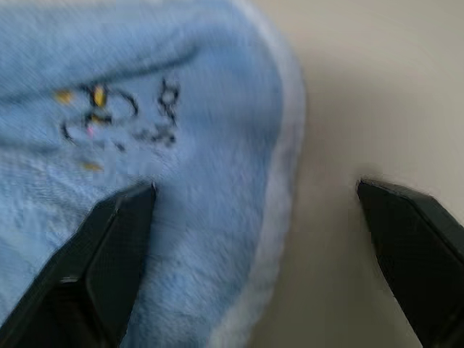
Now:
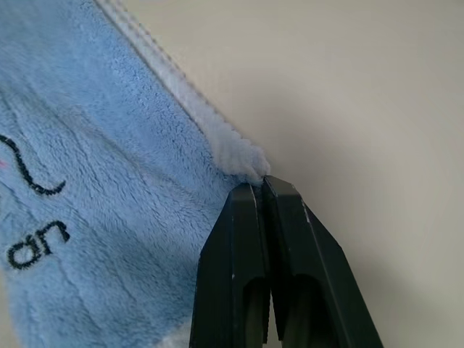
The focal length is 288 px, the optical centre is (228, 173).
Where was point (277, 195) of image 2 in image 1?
on the gripper
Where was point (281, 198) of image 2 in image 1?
on the gripper
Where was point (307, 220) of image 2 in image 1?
on the gripper
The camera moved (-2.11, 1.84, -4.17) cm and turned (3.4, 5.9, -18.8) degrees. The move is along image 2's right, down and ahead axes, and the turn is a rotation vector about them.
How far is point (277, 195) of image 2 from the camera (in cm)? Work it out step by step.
In image 1: it moves with the camera, so can't triangulate
Estimated depth ≈ 7.3 cm
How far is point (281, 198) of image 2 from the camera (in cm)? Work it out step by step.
In image 1: it moves with the camera, so can't triangulate
Estimated depth ≈ 7.3 cm
